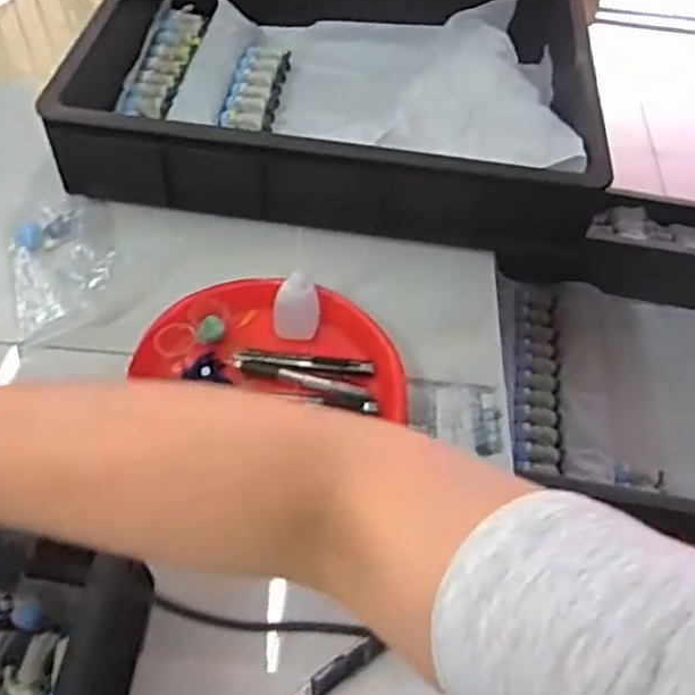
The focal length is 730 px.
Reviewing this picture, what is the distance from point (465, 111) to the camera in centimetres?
85.3

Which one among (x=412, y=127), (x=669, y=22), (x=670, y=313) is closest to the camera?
(x=412, y=127)

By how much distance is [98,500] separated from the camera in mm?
271

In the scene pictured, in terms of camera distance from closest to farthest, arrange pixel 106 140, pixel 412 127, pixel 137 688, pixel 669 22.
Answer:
pixel 137 688 < pixel 106 140 < pixel 412 127 < pixel 669 22

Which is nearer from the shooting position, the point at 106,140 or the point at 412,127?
the point at 106,140

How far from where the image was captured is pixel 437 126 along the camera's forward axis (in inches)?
33.26

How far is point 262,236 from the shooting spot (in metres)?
0.799

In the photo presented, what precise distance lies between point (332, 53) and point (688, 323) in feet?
2.072

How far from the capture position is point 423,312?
0.749 metres

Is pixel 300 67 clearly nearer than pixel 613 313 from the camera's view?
Yes

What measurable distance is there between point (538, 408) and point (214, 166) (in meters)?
0.521

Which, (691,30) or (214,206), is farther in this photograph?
(691,30)

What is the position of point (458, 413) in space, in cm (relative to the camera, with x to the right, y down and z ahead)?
(10.5, 6.1, 69.9)

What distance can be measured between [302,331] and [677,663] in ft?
1.866

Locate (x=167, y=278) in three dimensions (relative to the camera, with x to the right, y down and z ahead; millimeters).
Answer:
(-189, -73, 770)

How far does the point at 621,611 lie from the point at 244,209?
0.670 metres

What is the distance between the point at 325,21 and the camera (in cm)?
98.7

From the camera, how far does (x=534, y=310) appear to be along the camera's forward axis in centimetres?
108.2

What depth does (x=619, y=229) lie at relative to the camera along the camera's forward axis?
1477mm

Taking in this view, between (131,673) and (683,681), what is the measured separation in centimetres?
45.3

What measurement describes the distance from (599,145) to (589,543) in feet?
2.069

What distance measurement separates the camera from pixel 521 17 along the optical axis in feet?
3.306

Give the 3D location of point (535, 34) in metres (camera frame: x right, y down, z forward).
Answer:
(0.265, -0.442, 0.996)
